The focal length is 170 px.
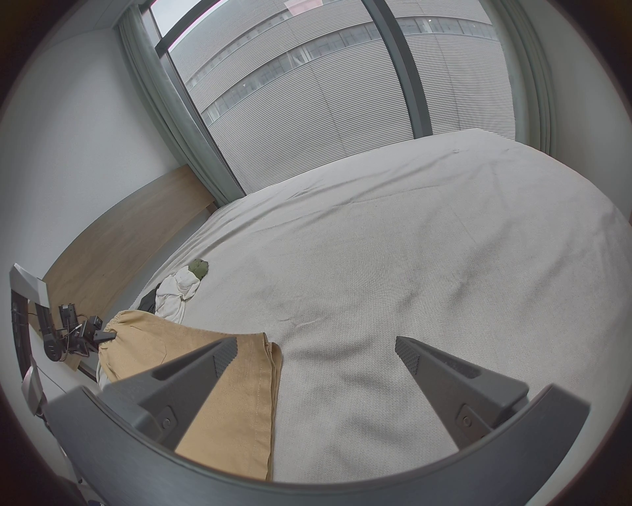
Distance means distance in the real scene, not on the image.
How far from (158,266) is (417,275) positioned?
50.81 inches

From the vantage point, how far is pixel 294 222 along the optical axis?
465 mm

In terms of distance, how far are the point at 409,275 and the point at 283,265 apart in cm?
23.1

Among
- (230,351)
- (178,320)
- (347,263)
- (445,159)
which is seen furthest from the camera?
(445,159)

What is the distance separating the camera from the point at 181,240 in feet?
3.385

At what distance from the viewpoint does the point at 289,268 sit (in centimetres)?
32.4

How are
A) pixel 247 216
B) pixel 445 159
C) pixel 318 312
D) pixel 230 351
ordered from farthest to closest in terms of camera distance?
pixel 247 216
pixel 445 159
pixel 318 312
pixel 230 351

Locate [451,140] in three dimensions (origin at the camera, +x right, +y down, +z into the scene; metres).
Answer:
(0.628, -0.520, 0.557)

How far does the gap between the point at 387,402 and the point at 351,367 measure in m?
0.050

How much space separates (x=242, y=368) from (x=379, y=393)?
17.4 centimetres

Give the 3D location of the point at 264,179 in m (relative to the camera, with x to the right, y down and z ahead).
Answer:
(-0.393, -0.570, 1.216)

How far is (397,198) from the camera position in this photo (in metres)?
0.357

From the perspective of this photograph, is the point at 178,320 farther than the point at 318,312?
Yes

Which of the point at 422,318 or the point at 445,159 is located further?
the point at 445,159

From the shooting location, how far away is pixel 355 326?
0.186 m

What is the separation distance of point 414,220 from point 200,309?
1.635 feet

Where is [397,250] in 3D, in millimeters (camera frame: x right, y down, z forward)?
(127, -5, 247)

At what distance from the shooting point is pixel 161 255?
0.868 meters

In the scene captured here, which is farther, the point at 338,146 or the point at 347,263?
the point at 338,146

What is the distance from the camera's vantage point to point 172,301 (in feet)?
1.226

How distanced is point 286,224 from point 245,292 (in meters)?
0.228

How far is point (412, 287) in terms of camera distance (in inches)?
7.56

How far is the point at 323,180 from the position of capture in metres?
0.680
